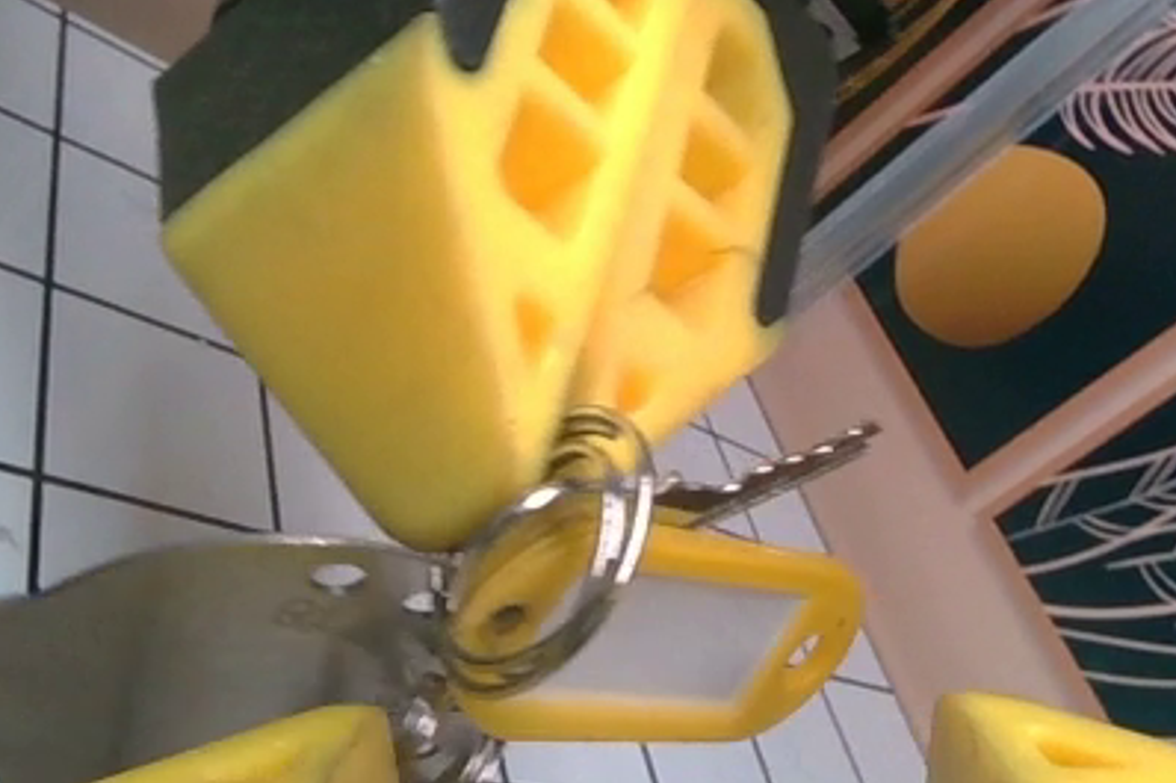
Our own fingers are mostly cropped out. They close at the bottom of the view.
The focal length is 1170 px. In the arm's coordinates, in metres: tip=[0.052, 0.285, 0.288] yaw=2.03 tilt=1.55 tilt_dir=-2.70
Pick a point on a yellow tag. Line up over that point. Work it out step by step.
Yellow tag: pixel (681, 642)
Spot straight below the gripper: below the picture
Gap right in the picture ≈ 0.003 m
Gap up in the picture ≈ 0.014 m
Picture right, in the arm's axes = (cos(yaw), sin(yaw)) = (cos(2.03), sin(2.03)) = (-0.443, 0.896)
Picture up, in the arm's axes = (-sin(yaw), cos(yaw)) = (-0.896, -0.443)
Move = gap right × picture right + gap up × picture up = 0.003 × (-0.443, 0.896) + 0.014 × (-0.896, -0.443) = (-0.014, -0.004) m
Goal = tip + move = (0.052, 0.285) + (-0.014, -0.004) = (0.038, 0.281) m
Length of the move = √((-0.014)² + (-0.004)²) = 0.015 m
Lined up before moving (within 0.02 m)? 0.015 < 0.02, so yes
